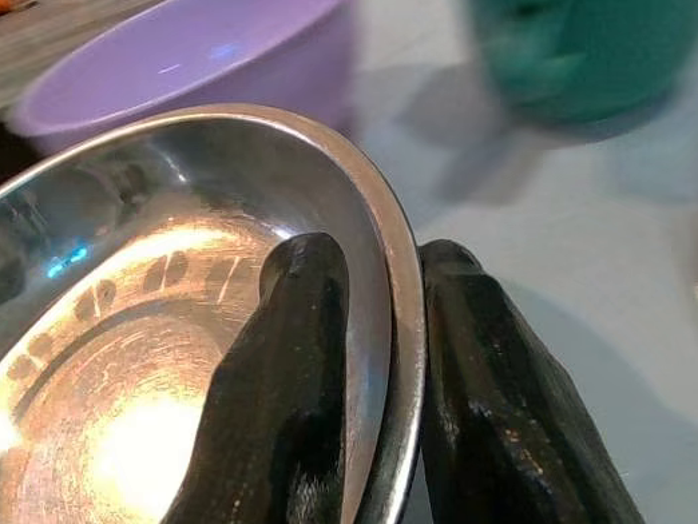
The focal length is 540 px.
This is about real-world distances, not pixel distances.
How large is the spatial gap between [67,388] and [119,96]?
0.430ft

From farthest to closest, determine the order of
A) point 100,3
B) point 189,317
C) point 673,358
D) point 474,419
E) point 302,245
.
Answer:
point 100,3 > point 189,317 > point 673,358 > point 302,245 > point 474,419

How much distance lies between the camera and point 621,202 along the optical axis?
15.7 cm

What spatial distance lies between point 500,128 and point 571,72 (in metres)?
0.051

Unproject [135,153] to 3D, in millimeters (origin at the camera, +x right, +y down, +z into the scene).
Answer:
(-62, -32, 156)

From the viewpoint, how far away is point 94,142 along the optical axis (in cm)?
15.5

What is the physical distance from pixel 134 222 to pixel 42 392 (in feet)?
0.186

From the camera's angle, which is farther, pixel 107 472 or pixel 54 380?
pixel 54 380

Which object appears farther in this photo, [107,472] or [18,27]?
[18,27]

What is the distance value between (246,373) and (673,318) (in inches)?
4.09

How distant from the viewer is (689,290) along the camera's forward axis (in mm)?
129

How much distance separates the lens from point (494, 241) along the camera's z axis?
0.160 m

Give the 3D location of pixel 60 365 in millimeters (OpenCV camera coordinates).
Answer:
(-86, 31, 160)

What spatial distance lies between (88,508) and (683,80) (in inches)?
8.61

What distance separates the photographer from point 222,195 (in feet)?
0.525

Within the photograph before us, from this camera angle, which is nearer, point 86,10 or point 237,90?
point 237,90

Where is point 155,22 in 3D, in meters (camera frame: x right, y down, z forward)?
(-0.088, -0.109, 0.242)

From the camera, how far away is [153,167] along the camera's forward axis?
0.159m

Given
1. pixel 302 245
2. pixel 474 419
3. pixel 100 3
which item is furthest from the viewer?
pixel 100 3

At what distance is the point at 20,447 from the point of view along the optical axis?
0.146 metres

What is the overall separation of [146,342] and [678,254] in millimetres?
141

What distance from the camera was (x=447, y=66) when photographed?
25.3cm

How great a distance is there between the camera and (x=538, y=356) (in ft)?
0.225
